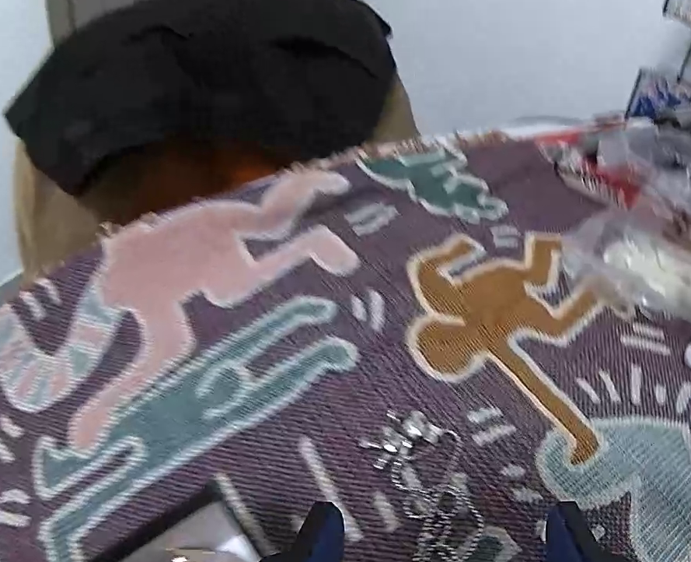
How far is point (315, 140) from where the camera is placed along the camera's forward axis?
550 mm

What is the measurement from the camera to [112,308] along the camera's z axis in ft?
1.05

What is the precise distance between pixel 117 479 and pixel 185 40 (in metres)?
0.47

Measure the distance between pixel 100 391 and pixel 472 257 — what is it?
0.28 meters

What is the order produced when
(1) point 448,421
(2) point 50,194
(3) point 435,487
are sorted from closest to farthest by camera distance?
(3) point 435,487, (1) point 448,421, (2) point 50,194

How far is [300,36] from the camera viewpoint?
0.53m

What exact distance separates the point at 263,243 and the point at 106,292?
12.6cm

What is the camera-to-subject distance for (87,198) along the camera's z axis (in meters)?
0.46

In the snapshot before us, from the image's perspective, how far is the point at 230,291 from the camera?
1.092 ft

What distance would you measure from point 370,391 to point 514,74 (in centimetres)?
93.8

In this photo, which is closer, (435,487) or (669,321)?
(435,487)

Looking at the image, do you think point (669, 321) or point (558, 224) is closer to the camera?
point (669, 321)

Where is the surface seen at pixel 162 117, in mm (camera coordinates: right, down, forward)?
(-202, -183, 475)

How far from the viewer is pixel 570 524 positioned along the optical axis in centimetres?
9.0

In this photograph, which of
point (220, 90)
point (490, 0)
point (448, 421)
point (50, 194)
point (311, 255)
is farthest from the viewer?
point (490, 0)

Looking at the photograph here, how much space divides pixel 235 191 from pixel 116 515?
253 mm

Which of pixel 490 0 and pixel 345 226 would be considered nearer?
pixel 345 226

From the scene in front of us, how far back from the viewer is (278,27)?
0.53 m

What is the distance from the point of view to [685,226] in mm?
317

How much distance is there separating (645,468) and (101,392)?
0.34 metres

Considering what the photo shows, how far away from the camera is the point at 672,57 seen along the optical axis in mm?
622

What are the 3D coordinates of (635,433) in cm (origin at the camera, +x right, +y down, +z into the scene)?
(17.2, 8.6, 23.7)

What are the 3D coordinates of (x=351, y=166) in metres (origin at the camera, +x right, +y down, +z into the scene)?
(0.003, -0.101, 0.415)
